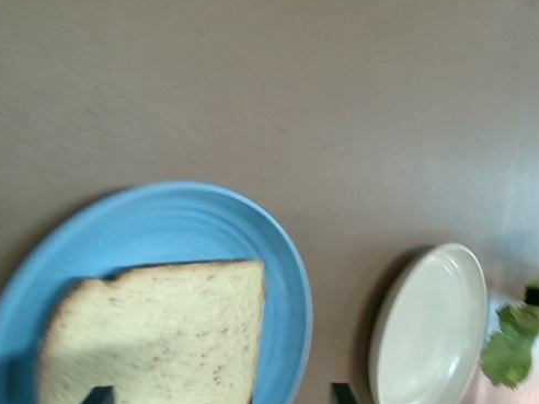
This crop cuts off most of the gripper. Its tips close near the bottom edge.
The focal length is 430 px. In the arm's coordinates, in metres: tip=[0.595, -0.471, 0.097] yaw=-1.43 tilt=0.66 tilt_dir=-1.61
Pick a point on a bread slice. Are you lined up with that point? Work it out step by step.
Bread slice: at (163, 333)
Going straight down, the gripper lands at: (139, 332)
Gap right in the picture: about 0.013 m
Gap up in the picture: about -0.004 m
Picture right, in the arm's axes = (cos(yaw), sin(yaw)) = (cos(-1.43), sin(-1.43)) = (0.140, -0.990)
Picture up, in the arm's axes = (-sin(yaw), cos(yaw)) = (0.990, 0.140)
Move = gap right * picture right + gap up * picture up = 0.013 * (0.140, -0.990) + (-0.004) * (0.990, 0.140) = (-0.002, -0.013) m
Goal = tip + move = (0.595, -0.471) + (-0.002, -0.013) = (0.593, -0.484) m
Length of the move = sqrt((-0.002)^2 + (-0.013)^2) = 0.013 m
Lined up (within 0.02 m)? 0.013 < 0.02, so yes
